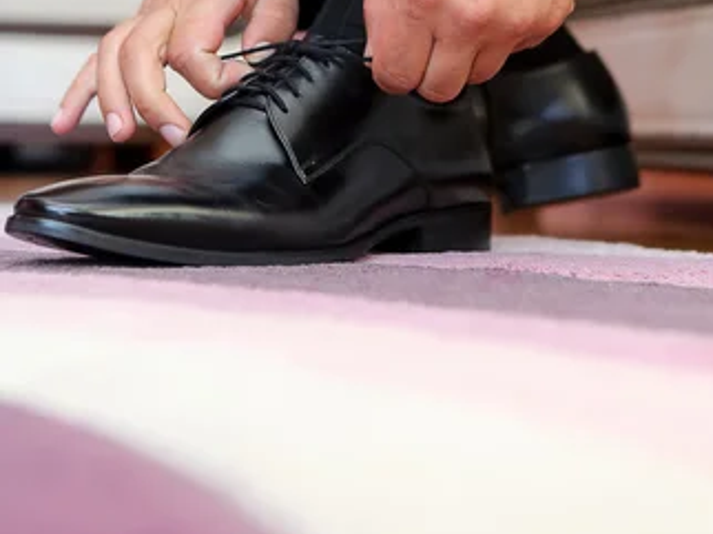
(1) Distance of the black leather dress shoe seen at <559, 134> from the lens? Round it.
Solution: Estimated at 141 cm.
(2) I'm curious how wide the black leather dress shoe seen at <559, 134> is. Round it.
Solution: 11 cm
